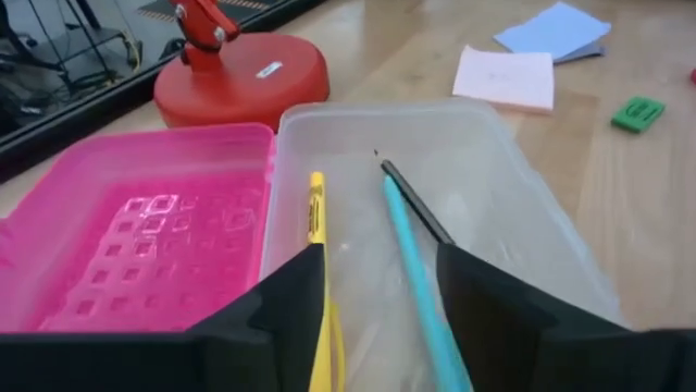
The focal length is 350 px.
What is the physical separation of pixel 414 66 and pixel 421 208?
19.3 cm

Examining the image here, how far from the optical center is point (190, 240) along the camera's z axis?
0.650 ft

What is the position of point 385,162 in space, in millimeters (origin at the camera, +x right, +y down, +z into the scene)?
(22, -23, 224)

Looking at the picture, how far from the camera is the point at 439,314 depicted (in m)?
0.158

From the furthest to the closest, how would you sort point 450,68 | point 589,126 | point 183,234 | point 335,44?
point 335,44
point 450,68
point 589,126
point 183,234

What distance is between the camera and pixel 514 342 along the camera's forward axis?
65 millimetres

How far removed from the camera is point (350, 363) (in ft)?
0.481

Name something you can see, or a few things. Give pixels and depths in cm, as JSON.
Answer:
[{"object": "thin black pencil", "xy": [413, 201], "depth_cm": 20.1}, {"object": "teal pen", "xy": [412, 256], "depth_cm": 17.4}, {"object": "yellow pen", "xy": [317, 212], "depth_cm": 19.2}]

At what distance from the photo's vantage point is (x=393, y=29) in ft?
1.327

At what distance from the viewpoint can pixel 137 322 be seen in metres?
0.164

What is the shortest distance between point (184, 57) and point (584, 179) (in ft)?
1.002

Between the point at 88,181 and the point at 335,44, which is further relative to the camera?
the point at 335,44

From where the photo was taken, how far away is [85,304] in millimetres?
172

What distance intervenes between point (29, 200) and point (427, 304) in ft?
0.692

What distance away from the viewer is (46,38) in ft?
7.937

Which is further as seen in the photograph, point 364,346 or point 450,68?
point 450,68

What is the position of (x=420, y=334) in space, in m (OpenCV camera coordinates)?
(0.031, 0.059, 0.154)

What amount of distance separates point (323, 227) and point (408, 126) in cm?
9.1
